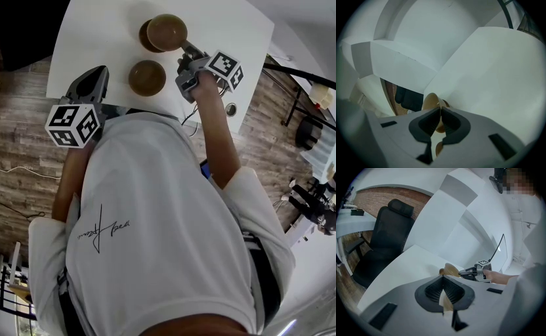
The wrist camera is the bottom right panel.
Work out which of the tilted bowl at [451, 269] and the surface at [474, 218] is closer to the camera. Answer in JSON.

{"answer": "tilted bowl at [451, 269]"}

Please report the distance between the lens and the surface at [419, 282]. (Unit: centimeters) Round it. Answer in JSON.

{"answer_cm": 7}

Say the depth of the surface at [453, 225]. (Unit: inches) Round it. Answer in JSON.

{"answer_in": 20}

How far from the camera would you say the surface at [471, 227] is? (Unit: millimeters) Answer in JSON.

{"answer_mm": 725}

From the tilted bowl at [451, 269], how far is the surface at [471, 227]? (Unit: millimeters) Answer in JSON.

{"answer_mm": 793}

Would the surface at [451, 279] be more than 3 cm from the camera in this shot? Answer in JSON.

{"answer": true}

